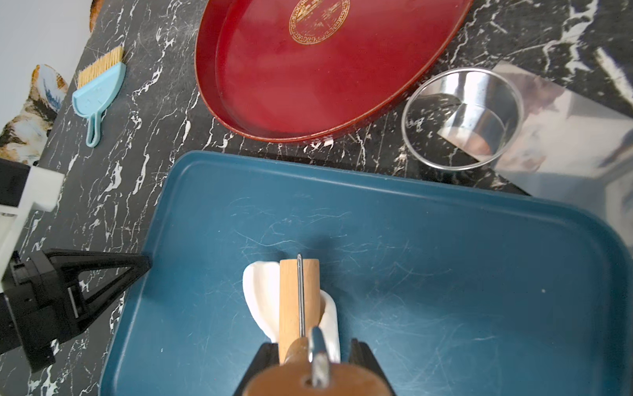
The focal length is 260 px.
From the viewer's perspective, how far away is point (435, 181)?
202 millimetres

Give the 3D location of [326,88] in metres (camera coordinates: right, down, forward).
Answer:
(0.009, -0.099, 0.260)

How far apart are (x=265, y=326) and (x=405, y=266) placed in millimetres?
113

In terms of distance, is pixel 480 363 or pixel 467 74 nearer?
pixel 480 363

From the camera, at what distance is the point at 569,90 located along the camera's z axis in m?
0.18

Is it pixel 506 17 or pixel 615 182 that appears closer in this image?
pixel 615 182

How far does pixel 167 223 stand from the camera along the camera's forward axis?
11.68 inches

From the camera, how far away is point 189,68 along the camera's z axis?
1.162ft

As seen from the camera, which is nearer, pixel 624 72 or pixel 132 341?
pixel 624 72

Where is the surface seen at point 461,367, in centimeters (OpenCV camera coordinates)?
(9.2, 10.0, 16.4)

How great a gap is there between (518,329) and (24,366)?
548 mm

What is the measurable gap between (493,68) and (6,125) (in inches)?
29.66

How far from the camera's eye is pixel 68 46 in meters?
0.54

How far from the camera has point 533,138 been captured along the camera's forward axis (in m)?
0.19

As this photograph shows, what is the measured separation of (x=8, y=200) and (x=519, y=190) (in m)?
0.38

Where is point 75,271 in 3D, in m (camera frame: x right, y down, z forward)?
(-0.222, 0.063, 0.240)

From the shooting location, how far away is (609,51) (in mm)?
182

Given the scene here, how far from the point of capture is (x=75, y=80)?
1.508 feet

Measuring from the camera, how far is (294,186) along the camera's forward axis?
0.805 feet

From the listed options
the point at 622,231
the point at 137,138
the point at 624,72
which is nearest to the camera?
the point at 622,231

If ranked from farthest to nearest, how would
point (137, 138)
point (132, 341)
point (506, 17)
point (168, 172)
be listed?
point (137, 138), point (168, 172), point (132, 341), point (506, 17)

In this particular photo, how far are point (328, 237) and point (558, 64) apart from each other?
0.672 feet

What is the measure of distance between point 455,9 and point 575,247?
193mm
